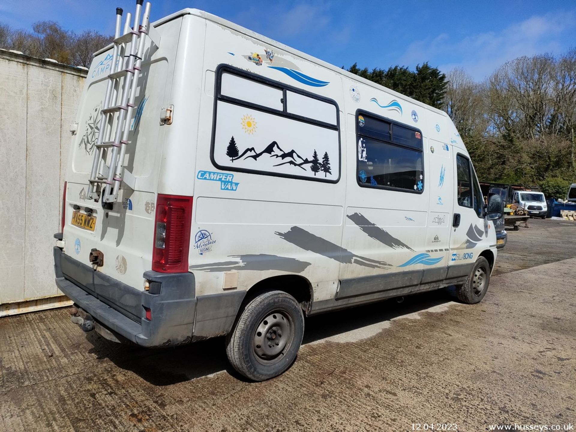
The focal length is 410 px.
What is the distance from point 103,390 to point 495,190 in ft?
103

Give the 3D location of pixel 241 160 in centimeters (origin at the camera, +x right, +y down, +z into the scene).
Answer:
(-37, -44, 331)

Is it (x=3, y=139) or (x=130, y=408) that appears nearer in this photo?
(x=130, y=408)

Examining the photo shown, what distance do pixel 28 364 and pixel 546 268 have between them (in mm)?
11215

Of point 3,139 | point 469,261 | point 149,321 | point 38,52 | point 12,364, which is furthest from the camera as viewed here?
point 38,52

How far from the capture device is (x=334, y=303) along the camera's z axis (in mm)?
4230

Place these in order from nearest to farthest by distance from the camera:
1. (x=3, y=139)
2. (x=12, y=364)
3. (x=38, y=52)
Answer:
1. (x=12, y=364)
2. (x=3, y=139)
3. (x=38, y=52)

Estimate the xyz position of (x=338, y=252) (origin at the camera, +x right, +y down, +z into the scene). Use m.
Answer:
(0.51, 0.37, 4.14)

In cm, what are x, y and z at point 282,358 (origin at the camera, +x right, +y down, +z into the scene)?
(-5, 130, 375)

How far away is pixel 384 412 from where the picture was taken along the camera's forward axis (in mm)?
3268

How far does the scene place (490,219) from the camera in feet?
22.2

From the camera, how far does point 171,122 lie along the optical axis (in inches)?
117

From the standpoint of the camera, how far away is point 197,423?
2.95 metres

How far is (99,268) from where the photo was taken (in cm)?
357

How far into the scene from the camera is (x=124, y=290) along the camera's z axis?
10.5 feet

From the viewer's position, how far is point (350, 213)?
166 inches

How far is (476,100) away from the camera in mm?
40188

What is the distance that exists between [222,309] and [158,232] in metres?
0.79

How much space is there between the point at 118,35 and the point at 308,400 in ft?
11.2

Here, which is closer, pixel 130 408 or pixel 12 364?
pixel 130 408

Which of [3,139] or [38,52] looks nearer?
[3,139]

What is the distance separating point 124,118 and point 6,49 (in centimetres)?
247

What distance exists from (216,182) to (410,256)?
2.94 meters
